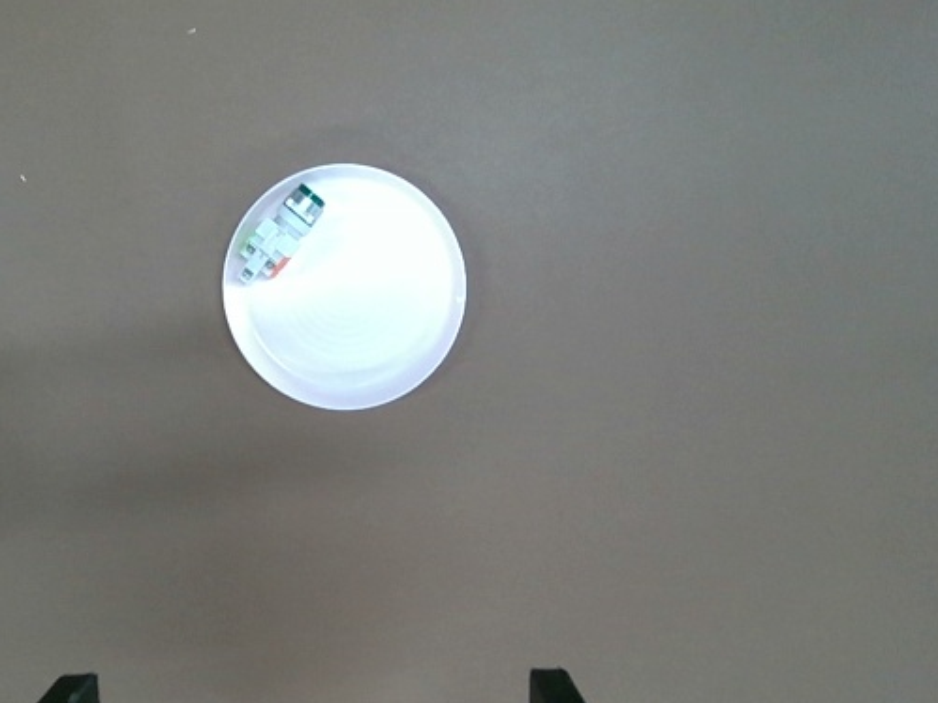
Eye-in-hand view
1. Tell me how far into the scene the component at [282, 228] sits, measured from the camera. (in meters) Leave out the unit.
0.526
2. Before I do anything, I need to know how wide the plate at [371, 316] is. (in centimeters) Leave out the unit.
18.5
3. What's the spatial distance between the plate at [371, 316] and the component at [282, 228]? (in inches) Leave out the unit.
3.8
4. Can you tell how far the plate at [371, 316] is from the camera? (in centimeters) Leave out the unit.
56.9
